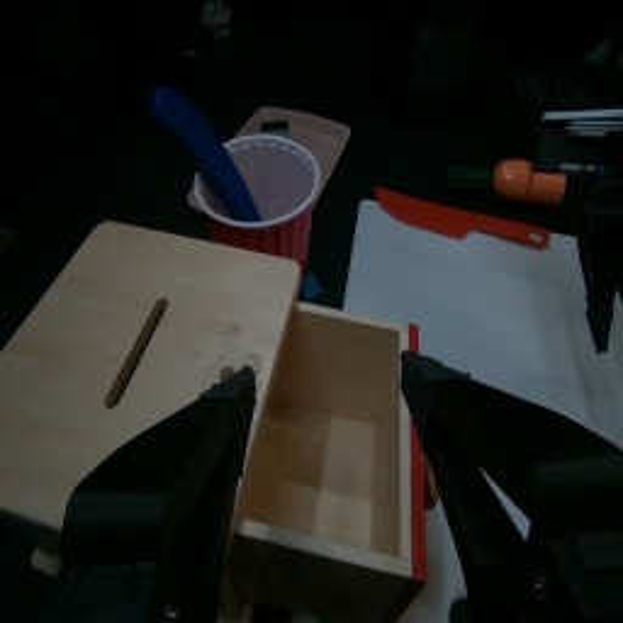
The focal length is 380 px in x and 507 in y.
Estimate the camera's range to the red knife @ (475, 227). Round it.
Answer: 0.40 m
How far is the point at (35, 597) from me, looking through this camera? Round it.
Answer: 0.23 m
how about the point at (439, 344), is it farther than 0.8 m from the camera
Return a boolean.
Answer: False
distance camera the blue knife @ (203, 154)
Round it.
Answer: 0.27 m
